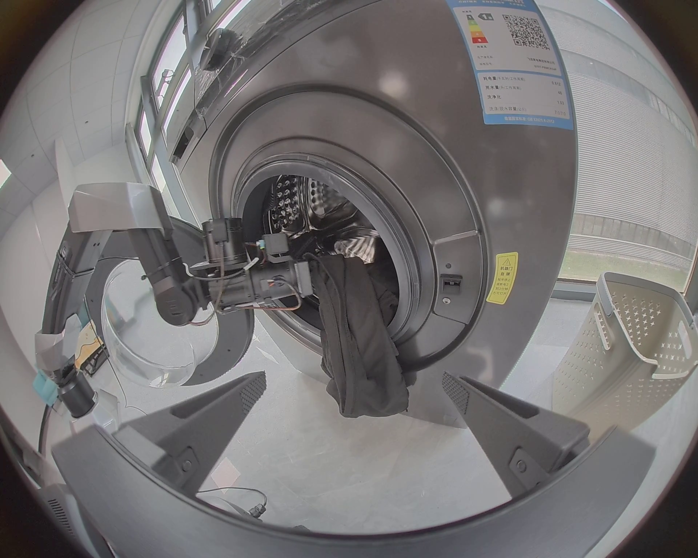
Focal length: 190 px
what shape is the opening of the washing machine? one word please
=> round
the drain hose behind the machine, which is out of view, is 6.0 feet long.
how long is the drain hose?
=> the drain hose is 6.0 feet long.
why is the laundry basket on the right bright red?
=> it isn't red, the basket is a pale beige or grey colour.
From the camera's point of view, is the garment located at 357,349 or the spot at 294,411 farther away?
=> The spot at 294,411.
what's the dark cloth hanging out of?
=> it's hanging out of the open drum of the washing machine.
